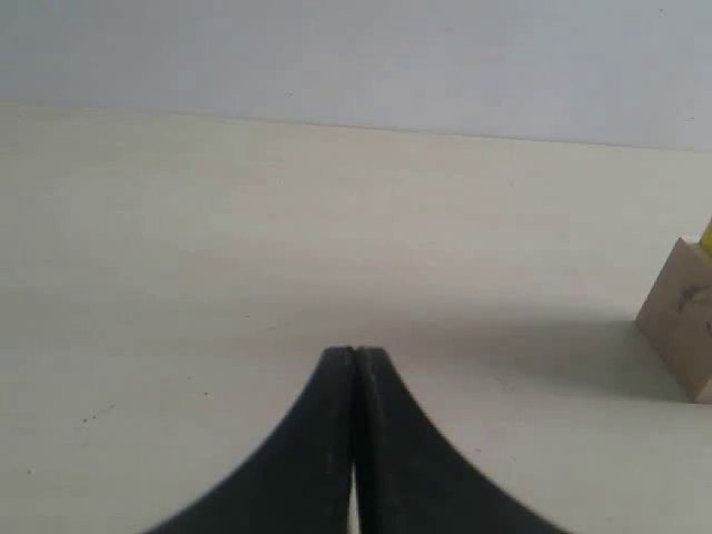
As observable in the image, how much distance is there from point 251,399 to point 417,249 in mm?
203

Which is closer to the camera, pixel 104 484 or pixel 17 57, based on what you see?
pixel 104 484

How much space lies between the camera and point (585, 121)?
2.236ft

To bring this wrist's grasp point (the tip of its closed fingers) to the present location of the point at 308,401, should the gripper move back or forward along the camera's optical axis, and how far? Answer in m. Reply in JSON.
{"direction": "back", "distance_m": 0.028}

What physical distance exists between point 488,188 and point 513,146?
0.12 meters

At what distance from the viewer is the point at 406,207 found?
1.715 feet

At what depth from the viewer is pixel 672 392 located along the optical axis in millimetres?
361

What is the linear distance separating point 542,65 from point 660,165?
18.7cm

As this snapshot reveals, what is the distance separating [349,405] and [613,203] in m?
0.55

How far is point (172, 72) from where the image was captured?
62.5 centimetres

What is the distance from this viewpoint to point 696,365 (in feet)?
1.16

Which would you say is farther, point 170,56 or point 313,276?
point 170,56

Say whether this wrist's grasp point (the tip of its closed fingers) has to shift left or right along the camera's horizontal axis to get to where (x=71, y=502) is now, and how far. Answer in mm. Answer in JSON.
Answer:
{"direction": "left", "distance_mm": 137}

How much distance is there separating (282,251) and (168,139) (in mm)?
235

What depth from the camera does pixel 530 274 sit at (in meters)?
0.45

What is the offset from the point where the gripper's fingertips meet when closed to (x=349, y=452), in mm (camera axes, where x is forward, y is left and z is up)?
(-22, 2, -5)

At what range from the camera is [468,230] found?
500mm

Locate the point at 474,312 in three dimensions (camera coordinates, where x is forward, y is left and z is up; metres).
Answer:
(0.407, -0.090, -0.052)

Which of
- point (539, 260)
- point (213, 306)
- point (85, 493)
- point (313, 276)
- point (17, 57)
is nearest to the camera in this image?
point (85, 493)

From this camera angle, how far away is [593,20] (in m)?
0.61

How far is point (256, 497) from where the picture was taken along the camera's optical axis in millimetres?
65

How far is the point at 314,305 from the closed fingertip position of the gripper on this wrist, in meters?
0.28

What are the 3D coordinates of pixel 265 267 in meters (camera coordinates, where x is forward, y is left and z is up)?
(0.427, 0.069, -0.020)

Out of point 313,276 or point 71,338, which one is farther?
point 313,276

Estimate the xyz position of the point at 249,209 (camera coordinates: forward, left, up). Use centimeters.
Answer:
(49.2, 9.3, 2.9)

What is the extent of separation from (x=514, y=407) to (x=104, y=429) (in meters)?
0.24

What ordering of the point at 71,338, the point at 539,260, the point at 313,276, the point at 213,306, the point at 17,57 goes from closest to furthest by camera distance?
the point at 71,338, the point at 213,306, the point at 313,276, the point at 539,260, the point at 17,57
